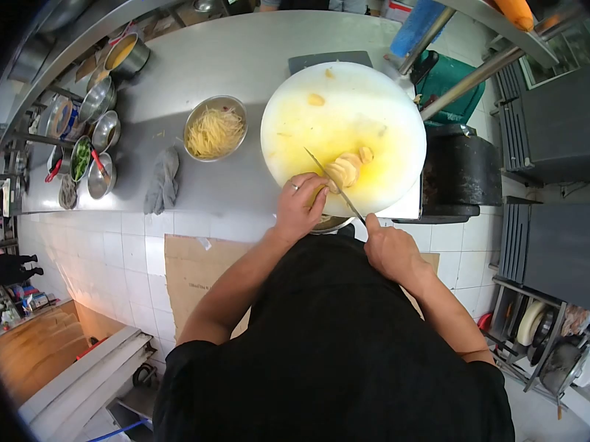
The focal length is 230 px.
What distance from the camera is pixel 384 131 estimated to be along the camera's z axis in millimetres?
435

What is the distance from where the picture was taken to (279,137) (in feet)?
1.490

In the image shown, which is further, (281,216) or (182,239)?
(182,239)

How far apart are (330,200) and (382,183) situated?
11.8cm

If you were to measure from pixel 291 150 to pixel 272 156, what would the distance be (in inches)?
1.60

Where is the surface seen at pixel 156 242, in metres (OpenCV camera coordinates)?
(-0.997, 0.145, 1.409)

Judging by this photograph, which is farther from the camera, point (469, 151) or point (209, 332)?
point (469, 151)

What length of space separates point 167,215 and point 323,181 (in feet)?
4.478

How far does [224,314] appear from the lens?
0.346 meters

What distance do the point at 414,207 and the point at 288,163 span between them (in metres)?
0.351

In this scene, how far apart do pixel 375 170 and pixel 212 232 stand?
1186 mm

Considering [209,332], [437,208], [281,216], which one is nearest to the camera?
[209,332]

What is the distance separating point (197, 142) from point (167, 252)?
1.202m

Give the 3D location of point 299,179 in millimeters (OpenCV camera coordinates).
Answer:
(8, -76, 408)

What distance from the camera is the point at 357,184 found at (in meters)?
0.445

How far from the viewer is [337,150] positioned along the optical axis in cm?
45.2

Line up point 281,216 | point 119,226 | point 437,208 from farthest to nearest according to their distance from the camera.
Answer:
point 119,226
point 437,208
point 281,216

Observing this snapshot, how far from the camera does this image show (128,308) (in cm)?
140.0

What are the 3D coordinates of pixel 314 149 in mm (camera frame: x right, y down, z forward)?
(38, -148, 453)

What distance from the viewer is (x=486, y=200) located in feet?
1.628

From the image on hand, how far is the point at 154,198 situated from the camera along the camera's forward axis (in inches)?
21.46

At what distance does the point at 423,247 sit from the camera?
133.2cm
